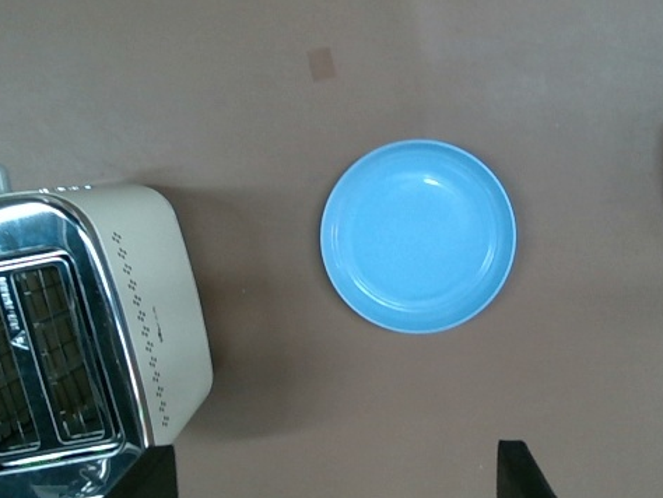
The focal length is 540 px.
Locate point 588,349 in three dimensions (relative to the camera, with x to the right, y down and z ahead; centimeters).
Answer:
(28.2, 11.0, 57.3)

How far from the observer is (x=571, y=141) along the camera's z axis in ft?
1.77

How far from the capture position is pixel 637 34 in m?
0.52

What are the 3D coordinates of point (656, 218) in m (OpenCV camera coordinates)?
(0.344, -0.032, 0.545)

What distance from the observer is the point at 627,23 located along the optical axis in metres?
0.52

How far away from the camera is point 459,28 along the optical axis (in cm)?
53.3

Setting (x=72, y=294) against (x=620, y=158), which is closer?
(x=72, y=294)

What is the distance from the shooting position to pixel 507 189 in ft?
1.82

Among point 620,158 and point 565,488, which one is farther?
point 565,488

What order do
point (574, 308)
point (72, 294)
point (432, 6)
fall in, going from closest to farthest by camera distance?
point (72, 294) < point (432, 6) < point (574, 308)

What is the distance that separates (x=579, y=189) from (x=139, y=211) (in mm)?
435

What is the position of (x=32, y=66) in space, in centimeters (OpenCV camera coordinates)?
(-30.4, -18.6, 57.5)

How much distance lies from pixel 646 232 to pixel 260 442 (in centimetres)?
48.3

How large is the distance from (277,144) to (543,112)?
0.904 ft

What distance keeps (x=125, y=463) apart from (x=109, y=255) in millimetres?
165

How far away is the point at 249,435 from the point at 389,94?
40.5 cm

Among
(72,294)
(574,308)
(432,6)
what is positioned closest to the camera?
(72,294)

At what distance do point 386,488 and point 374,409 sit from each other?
0.326ft

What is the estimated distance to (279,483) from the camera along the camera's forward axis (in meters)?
0.63

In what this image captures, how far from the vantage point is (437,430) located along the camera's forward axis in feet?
1.98

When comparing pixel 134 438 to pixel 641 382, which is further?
pixel 641 382

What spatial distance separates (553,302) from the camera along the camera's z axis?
1.865 ft

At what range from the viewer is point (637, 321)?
0.56 meters
